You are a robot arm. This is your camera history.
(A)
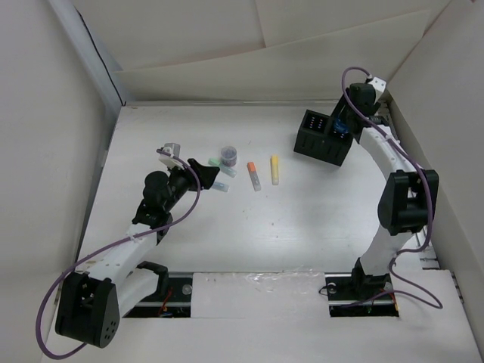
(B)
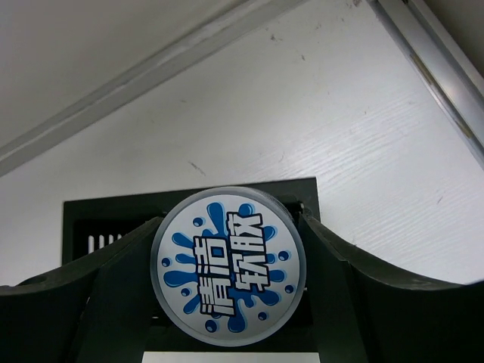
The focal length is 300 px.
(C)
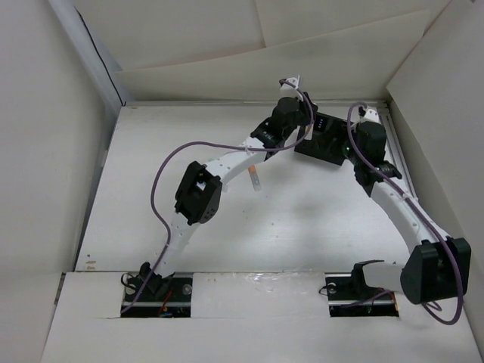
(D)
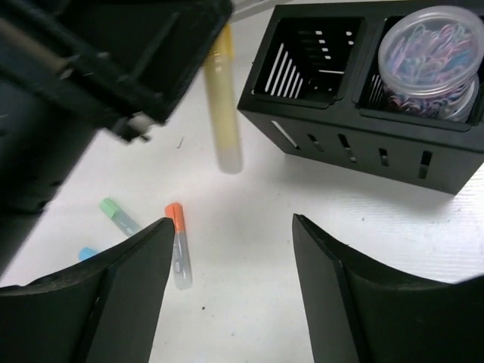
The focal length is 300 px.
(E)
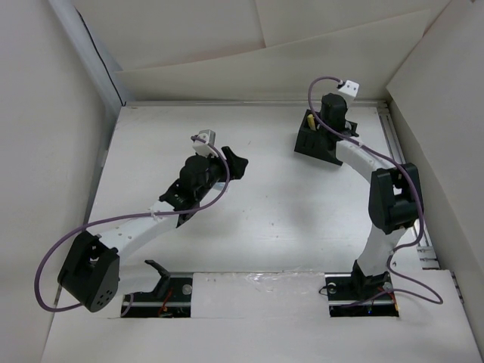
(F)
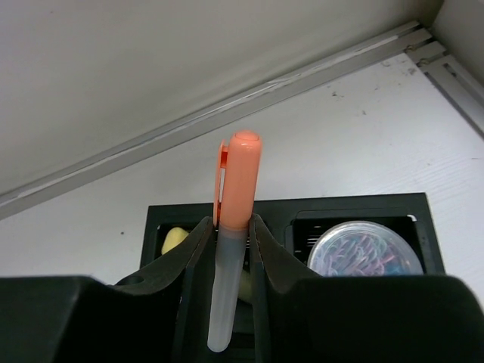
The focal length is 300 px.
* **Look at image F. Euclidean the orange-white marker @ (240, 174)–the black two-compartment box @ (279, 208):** 8.3 cm
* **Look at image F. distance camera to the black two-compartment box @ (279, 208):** 20.0 cm
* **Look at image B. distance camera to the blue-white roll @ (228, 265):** 11.5 cm
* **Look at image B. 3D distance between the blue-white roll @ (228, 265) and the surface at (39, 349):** 6.6 cm
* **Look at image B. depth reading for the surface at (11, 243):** 38.0 cm
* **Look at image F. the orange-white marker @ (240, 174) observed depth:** 12.3 cm
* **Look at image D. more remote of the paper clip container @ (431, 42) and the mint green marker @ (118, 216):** the mint green marker
